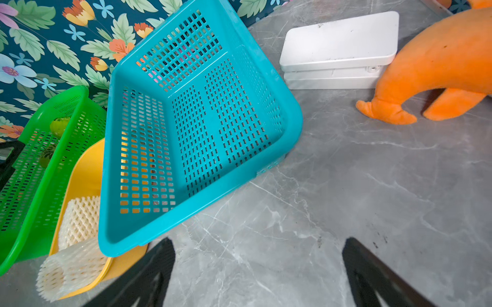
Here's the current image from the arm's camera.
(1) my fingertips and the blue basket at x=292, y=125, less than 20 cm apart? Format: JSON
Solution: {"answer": true}
